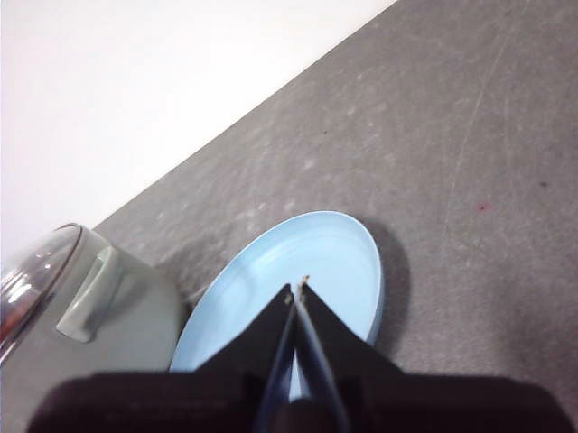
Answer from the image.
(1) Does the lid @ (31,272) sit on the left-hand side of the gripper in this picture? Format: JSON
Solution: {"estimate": true}
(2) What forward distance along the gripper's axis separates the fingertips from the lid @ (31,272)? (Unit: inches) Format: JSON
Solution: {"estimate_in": 10.6}
